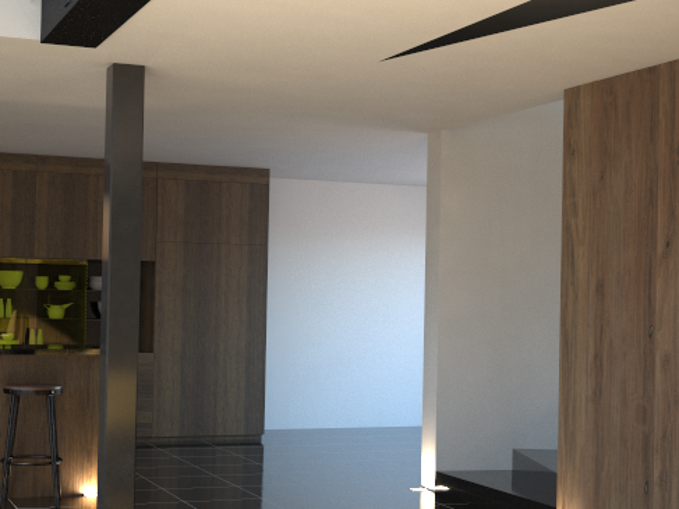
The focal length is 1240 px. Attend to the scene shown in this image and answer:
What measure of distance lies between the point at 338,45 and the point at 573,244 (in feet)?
6.50

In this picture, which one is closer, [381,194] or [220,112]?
[220,112]

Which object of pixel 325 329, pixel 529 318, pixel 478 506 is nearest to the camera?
pixel 478 506

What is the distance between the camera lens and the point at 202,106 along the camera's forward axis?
8.32m

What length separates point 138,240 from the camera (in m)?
6.81

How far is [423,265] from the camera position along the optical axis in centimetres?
1394

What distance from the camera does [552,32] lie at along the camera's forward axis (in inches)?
230

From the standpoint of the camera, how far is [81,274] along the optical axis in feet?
39.3

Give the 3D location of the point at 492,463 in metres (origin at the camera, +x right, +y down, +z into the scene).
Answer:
(1.15, 1.57, 9.31)

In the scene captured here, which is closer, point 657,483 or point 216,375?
point 657,483

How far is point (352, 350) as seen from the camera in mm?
13567

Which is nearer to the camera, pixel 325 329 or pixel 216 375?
pixel 216 375

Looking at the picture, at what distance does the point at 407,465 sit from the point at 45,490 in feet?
11.0

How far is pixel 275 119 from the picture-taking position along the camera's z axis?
8.85m

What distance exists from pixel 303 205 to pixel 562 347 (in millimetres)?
6405

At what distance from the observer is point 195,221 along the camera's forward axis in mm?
12001

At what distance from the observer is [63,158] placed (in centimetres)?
1152

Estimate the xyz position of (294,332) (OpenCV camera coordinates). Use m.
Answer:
(-0.48, 0.84, 13.32)

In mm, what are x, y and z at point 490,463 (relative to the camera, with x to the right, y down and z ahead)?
(1132, 1574, 9300)

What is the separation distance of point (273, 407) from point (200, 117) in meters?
5.09

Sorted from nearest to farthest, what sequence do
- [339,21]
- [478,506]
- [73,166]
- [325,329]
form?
[339,21] < [478,506] < [73,166] < [325,329]

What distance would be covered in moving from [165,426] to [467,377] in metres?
3.75

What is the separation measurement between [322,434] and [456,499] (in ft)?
13.5
